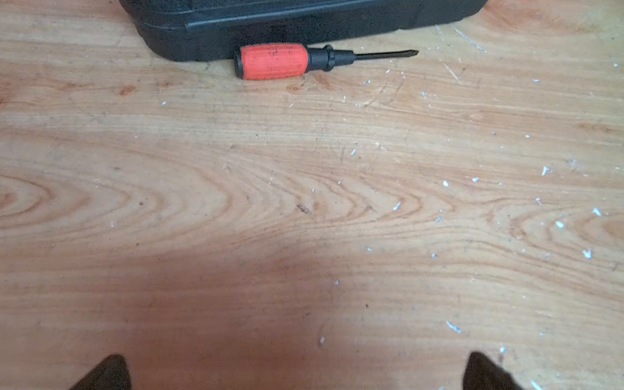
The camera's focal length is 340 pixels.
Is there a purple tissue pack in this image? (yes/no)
No.
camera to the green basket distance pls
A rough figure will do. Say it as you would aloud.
Can't see any green basket.
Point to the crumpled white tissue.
Not in the image.
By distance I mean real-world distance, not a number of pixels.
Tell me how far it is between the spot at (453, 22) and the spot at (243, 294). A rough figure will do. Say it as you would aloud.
Twenty-four centimetres.
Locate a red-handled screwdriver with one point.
(284, 61)
